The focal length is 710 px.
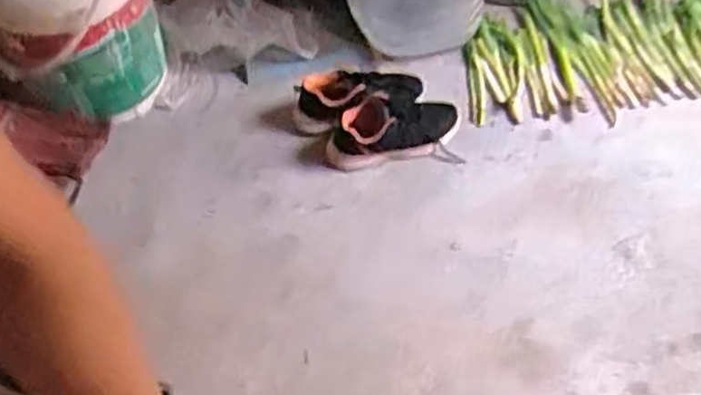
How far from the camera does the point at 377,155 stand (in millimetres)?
1257

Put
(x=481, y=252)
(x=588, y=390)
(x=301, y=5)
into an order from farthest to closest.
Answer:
1. (x=301, y=5)
2. (x=481, y=252)
3. (x=588, y=390)

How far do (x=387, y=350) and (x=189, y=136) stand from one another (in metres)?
0.550

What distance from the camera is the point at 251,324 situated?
3.699 feet

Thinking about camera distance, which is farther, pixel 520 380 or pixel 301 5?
pixel 301 5

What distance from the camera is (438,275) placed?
1160mm

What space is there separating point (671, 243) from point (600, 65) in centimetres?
40.1

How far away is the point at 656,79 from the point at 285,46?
72.0 centimetres

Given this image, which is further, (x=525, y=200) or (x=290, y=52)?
(x=290, y=52)

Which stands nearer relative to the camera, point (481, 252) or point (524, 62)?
point (481, 252)

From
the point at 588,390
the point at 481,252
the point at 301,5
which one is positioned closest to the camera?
the point at 588,390

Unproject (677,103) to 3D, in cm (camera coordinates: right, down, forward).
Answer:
(61.0, -17.4, 132.0)

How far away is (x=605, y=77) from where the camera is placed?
1380 mm

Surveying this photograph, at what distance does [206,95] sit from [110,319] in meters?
1.056

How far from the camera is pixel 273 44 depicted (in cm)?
140.4

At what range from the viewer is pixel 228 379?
42.32 inches

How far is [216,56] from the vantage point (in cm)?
142.0

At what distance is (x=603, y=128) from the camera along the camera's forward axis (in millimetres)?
1287

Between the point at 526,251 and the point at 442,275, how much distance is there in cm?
14.7

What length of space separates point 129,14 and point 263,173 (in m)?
0.341

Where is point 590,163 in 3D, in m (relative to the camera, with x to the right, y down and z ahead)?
(0.419, -0.059, 1.238)

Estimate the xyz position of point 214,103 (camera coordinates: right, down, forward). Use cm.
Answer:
(-25.8, -17.7, 136.2)

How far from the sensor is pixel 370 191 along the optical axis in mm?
1248
